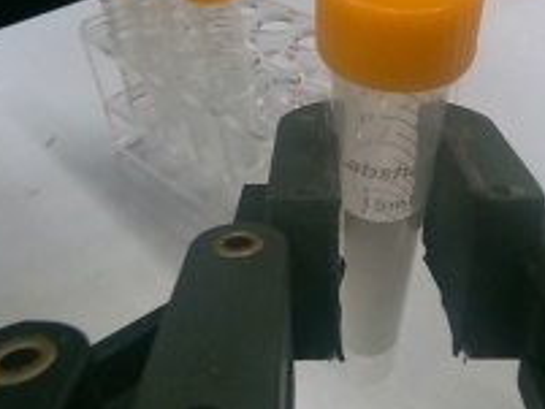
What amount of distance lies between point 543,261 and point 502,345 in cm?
1.7

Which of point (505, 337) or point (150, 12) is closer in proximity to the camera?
point (505, 337)

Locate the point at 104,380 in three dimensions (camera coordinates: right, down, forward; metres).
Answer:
(-0.018, 0.019, 0.066)

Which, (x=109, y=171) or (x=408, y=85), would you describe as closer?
(x=408, y=85)

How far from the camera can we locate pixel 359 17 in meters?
0.06

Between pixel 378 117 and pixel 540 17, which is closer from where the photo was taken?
pixel 378 117

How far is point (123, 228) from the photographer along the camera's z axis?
0.28m

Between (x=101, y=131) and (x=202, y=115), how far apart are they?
12.0 centimetres

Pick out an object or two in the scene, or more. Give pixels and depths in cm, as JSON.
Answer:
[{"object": "tube", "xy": [391, 120], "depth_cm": 7.0}]

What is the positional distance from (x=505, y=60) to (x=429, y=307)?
199 mm

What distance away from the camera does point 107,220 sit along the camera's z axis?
0.29 meters

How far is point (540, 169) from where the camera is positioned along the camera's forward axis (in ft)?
0.93

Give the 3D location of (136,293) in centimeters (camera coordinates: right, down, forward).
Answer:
(-5.5, 3.6, 25.4)

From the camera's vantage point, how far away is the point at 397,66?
0.06 meters

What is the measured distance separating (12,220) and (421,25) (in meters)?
0.27

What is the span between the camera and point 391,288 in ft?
0.34

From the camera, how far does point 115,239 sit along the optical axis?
277mm

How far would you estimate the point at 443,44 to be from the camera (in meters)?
0.06
